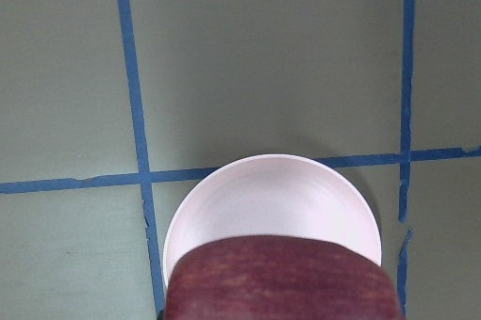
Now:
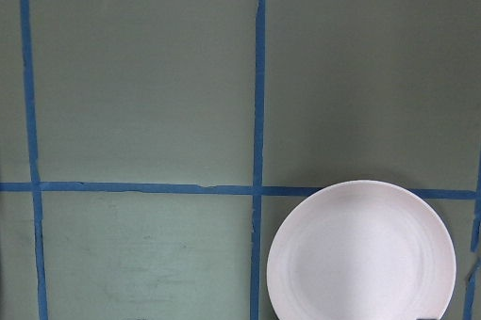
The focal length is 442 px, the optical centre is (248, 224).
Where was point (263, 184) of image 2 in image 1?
[151, 169]
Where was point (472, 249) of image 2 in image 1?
[401, 220]
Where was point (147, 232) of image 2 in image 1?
[21, 239]
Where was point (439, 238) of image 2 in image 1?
[360, 212]
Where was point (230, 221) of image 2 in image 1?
[118, 217]
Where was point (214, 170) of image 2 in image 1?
[89, 159]
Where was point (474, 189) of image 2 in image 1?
[398, 151]
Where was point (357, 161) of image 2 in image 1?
[259, 131]
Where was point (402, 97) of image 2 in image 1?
[302, 49]
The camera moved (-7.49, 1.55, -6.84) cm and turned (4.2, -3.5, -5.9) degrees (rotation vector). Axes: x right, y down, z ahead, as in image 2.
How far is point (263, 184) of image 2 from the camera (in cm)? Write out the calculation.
Same point in image 1: (151, 169)
Lens distortion: small
Without the rotation = (151, 169) rotated by (-4.2, 3.5, 5.9) degrees = (184, 194)
Parallax in x = 184 − 263 = -79 px
Pixels from centre = 184 − 248 = -64 px
Depth = (focal length × move right − pixels from centre × move ahead) / parallax = (442 × (-7.49) − (-64) × (-6.84)) / (-79) = (-3310.58 − 437.76) / (-79) = -3748.34 / (-79) = 47.4 cm
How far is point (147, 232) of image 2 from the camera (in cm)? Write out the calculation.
Same point in image 1: (21, 239)
Lens distortion: small
Without the rotation = (21, 239) rotated by (-4.2, 3.5, 5.9) degrees = (51, 249)
Parallax in x = 51 − 147 = -96 px
Pixels from centre = 51 − 248 = -197 px
Depth = (focal length × move right − pixels from centre × move ahead) / parallax = (442 × (-7.49) − (-197) × (-6.84)) / (-96) = (-3310.58 − 1347.48) / (-96) = -4658.06 / (-96) = 48.5 cm
